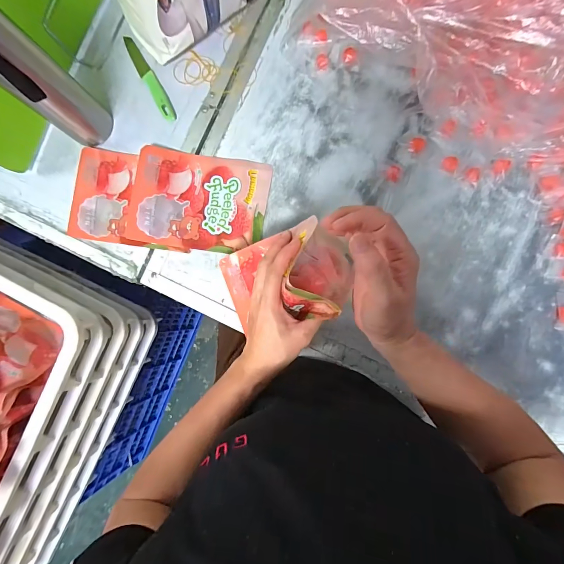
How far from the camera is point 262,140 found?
55.1cm

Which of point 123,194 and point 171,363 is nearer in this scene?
point 123,194

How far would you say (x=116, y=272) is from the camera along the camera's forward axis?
55.8 centimetres

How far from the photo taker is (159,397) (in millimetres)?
1106

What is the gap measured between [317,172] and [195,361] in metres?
0.895

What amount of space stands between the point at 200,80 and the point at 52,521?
88.7 cm

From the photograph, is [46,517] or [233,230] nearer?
[233,230]

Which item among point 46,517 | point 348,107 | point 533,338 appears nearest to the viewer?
point 533,338

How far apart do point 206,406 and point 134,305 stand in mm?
427

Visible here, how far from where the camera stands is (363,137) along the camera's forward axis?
52.6cm

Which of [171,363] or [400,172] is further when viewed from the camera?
[171,363]

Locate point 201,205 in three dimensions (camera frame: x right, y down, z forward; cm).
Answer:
(-13.6, -12.7, 55.1)

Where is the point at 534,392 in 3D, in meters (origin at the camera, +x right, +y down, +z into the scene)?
(0.353, 0.156, 0.458)

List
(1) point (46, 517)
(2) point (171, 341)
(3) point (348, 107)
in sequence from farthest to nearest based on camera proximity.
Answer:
(2) point (171, 341), (1) point (46, 517), (3) point (348, 107)

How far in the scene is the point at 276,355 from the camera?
371mm

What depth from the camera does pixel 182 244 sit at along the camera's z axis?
0.548 metres

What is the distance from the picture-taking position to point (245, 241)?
531 millimetres

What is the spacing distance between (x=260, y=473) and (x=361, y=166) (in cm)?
45.0

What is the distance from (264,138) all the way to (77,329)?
1.380ft

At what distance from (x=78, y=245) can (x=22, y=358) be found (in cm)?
20.2

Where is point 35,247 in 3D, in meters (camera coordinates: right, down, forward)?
(-0.725, -0.102, 0.961)

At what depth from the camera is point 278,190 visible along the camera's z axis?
536 millimetres

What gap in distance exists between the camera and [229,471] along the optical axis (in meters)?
0.258
